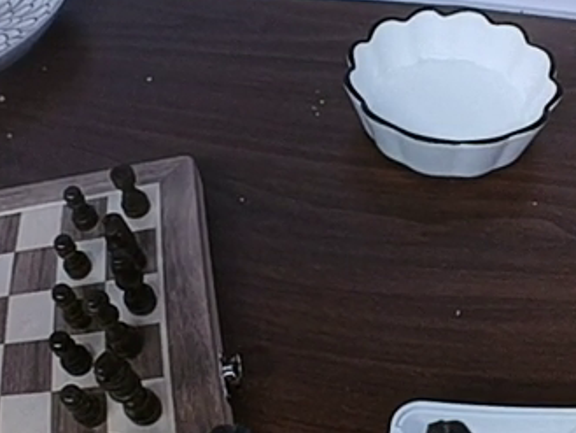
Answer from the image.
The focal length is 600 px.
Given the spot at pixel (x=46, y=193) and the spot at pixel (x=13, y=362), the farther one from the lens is the spot at pixel (x=46, y=193).
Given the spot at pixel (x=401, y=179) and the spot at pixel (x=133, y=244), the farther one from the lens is the spot at pixel (x=401, y=179).
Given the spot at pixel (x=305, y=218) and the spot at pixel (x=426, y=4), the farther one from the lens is the spot at pixel (x=426, y=4).
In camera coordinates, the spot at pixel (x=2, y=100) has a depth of 467 mm.
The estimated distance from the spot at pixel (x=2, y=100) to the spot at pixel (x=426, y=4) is 384 mm.
